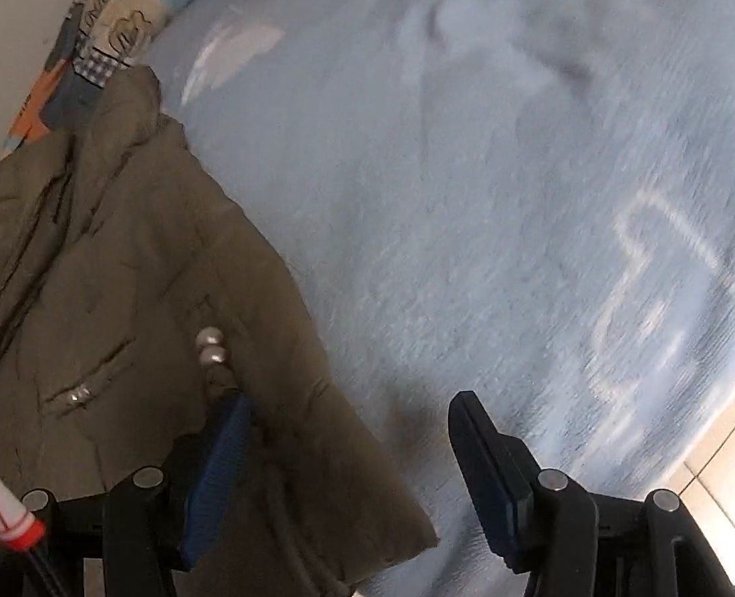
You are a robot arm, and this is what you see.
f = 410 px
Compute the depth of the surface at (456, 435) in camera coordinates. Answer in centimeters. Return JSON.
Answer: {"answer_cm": 10.7}
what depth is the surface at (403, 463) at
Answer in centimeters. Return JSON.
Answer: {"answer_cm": 14.6}
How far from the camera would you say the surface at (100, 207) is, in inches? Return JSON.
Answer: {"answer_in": 11.6}
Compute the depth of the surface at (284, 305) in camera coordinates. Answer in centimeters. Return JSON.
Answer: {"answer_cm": 15.0}
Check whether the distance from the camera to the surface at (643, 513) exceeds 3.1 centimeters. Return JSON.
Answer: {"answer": true}
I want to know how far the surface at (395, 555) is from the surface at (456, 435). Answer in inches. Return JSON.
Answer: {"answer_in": 1.7}
